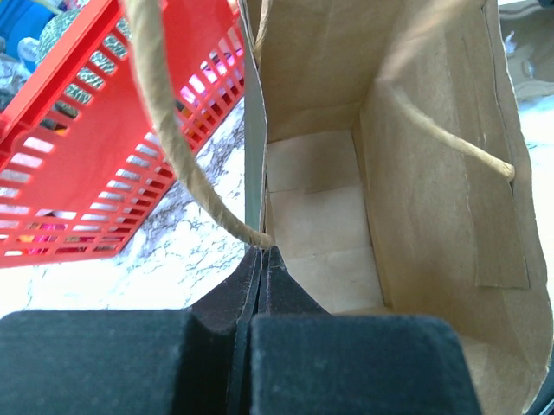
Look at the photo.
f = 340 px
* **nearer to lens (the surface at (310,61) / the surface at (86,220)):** the surface at (310,61)
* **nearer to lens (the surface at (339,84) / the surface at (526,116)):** the surface at (339,84)
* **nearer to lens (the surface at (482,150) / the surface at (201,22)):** the surface at (482,150)
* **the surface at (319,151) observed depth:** 14 inches
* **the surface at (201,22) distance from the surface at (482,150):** 10 inches
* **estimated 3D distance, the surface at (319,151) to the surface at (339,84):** 4 inches
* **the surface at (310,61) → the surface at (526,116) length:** 11 inches
